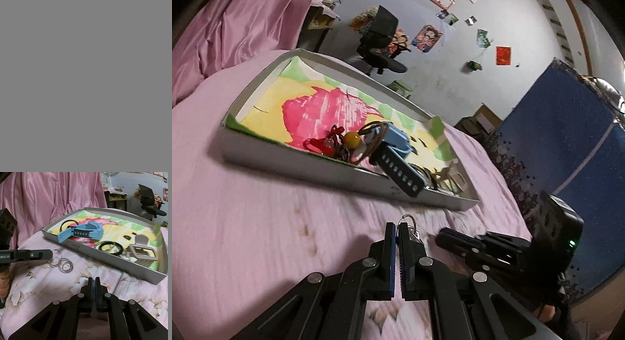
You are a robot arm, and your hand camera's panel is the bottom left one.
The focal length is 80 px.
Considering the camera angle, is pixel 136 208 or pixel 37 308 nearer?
pixel 37 308

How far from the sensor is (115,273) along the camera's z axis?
0.13 m

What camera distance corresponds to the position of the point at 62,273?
0.457ft

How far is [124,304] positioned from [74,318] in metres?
0.05

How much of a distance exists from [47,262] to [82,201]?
87.2 cm

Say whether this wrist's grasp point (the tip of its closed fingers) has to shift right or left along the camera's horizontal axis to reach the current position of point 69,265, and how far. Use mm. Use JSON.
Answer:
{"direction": "left", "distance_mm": 43}

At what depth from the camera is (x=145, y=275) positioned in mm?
98

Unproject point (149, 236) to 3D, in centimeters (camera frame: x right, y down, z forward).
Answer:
(20.8, -6.8, 18.4)

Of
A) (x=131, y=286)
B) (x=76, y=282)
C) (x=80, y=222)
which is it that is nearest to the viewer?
(x=131, y=286)

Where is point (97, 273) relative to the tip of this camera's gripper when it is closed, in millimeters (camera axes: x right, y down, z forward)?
(9, -12, 9)

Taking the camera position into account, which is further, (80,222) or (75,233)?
(80,222)

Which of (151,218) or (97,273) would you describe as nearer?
(97,273)

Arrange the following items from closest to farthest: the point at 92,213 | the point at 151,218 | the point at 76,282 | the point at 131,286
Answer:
the point at 131,286 < the point at 76,282 < the point at 92,213 < the point at 151,218

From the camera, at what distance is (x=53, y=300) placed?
10.4 cm

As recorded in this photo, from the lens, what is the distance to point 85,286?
3.78 inches

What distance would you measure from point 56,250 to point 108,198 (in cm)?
96.6

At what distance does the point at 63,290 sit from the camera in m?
0.12

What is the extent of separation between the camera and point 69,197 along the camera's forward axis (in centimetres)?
71.0

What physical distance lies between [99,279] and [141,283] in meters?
0.07

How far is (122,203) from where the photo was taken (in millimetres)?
1477

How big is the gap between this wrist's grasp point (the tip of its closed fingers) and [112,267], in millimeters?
44

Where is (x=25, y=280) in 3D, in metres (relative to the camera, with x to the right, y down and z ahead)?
(-0.118, 0.046, 0.121)

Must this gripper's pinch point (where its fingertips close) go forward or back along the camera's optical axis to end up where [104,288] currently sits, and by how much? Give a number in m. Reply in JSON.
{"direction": "back", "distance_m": 0.037}

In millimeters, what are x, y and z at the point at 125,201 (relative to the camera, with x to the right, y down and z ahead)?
(948, -1324, 1372)

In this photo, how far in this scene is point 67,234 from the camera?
160 millimetres

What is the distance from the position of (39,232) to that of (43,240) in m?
0.10

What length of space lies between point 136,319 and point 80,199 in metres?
1.01
